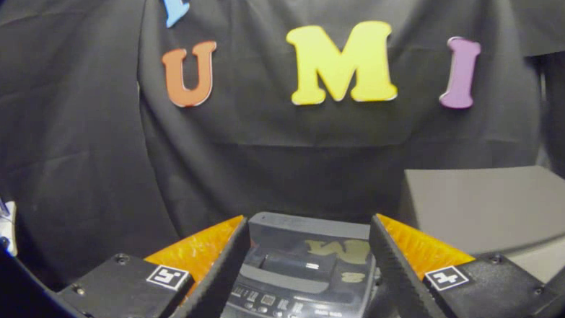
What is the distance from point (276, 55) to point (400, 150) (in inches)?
23.59

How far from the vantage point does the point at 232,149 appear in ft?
3.180

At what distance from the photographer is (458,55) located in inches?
21.56

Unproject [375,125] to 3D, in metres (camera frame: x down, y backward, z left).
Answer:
(-0.128, -0.739, -0.316)

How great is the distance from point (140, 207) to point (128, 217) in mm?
100

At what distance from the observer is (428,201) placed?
305 mm

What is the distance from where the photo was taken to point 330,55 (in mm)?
707

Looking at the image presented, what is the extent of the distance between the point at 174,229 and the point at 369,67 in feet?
4.333

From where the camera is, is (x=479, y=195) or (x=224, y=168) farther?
(x=224, y=168)

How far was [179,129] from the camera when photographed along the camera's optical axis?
102.3 centimetres

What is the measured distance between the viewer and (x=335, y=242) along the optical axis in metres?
0.545

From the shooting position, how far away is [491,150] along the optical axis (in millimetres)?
596

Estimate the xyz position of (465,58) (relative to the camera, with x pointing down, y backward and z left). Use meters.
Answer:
(-0.382, -0.539, -0.628)

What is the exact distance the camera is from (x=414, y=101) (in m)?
0.666

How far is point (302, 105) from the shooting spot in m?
0.803

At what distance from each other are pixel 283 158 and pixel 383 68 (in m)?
0.523

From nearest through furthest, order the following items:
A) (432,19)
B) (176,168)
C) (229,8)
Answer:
(432,19), (229,8), (176,168)

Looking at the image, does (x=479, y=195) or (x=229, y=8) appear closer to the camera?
(x=479, y=195)

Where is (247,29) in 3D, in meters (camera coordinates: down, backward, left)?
(-0.580, -0.781, 0.160)

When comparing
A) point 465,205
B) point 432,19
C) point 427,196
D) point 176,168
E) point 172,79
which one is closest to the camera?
point 465,205

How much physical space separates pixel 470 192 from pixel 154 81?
1289 millimetres

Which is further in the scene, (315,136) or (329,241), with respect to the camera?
(315,136)

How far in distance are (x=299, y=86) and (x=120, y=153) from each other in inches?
36.83
